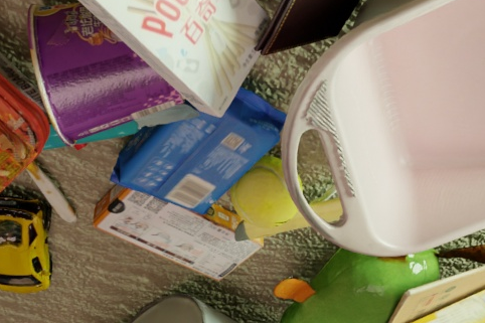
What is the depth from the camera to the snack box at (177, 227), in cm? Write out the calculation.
Edge pixels: (106, 192), (251, 255)
Actual span across the line of sight ~ 15.4 cm
Span in pixels = sqrt((251 - 106)**2 + (255 - 192)**2) = 158 px
Focal length ~ 920 px
Depth = focal length * actual span / span in pixels = 920 * 15.4 / 158 = 89.7 cm
